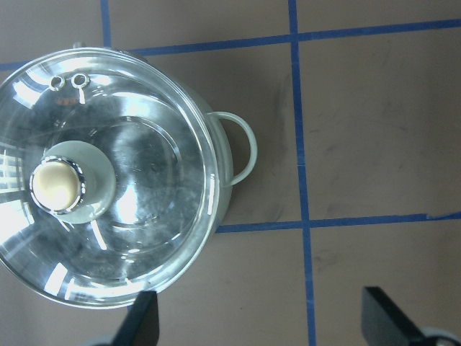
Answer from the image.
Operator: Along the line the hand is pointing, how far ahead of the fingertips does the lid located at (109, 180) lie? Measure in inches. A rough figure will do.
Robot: 5 in
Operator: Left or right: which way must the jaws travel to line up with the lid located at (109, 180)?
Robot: Left
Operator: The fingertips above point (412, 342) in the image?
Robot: Yes
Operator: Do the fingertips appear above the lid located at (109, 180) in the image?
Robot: No
